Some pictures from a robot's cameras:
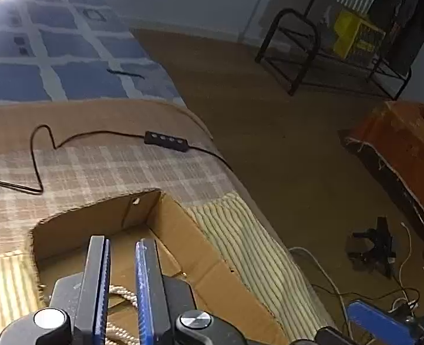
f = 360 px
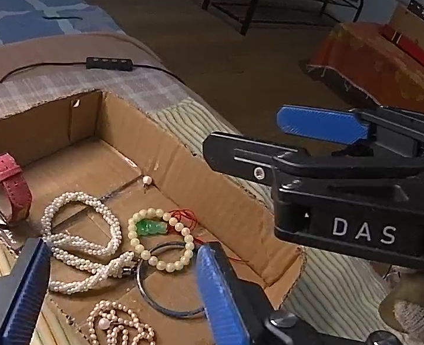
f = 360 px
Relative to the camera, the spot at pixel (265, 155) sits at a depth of 0.15 metres.
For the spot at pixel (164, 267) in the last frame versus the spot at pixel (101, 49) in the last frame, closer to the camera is the spot at pixel (164, 267) in the last frame.
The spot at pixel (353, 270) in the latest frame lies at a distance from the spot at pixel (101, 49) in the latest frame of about 0.48 metres.
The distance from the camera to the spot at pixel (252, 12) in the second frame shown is 1.68 metres.
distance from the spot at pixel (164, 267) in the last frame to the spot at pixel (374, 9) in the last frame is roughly 3.24 metres
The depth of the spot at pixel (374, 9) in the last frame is 2.74 metres.
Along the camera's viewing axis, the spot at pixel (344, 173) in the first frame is 1.50 metres out.
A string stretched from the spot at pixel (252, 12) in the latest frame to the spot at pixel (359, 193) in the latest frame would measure 1.77 metres.
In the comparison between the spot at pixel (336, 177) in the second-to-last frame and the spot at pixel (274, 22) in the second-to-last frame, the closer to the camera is the spot at pixel (336, 177) in the second-to-last frame.
